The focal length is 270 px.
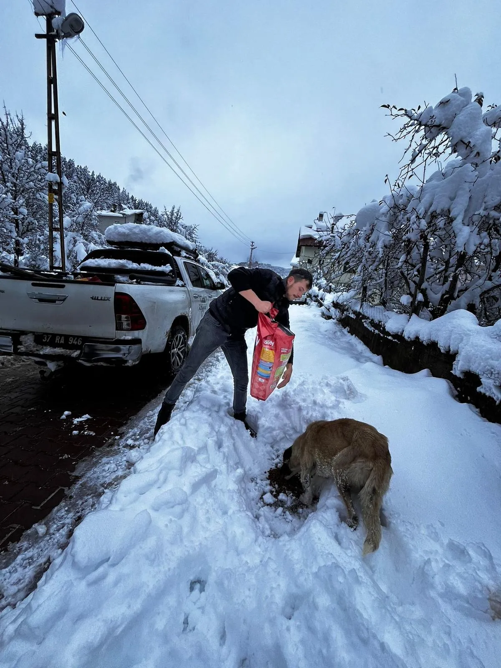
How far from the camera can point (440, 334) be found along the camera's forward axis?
3.35 metres

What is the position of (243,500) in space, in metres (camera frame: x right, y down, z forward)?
(-0.05, 1.25, 2.03)

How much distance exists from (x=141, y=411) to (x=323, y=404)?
7.44 feet

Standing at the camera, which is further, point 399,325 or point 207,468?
point 399,325

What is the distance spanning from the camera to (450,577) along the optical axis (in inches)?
57.9

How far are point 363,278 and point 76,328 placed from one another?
5760 millimetres

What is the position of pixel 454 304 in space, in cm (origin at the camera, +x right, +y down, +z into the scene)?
(318, -45, 420)

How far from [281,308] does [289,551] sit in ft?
6.02

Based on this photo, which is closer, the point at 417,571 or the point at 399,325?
the point at 417,571

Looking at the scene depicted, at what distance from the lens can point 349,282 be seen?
749 cm

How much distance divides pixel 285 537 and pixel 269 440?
3.88 feet

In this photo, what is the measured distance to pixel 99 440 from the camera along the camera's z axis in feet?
9.08

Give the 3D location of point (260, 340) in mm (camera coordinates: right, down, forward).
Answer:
(96, 67, 2625)

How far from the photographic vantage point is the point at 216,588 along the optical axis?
1.38 metres

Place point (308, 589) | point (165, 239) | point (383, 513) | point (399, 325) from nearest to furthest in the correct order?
point (308, 589), point (383, 513), point (399, 325), point (165, 239)

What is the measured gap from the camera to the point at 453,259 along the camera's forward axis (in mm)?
4367

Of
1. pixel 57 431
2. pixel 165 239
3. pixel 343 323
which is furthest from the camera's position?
pixel 343 323

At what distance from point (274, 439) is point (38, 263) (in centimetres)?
1538

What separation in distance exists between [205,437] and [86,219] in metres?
19.0

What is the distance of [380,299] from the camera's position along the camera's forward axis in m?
6.61

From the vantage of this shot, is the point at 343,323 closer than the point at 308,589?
No

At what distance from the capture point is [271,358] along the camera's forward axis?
2605mm

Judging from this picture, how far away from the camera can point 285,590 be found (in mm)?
1400
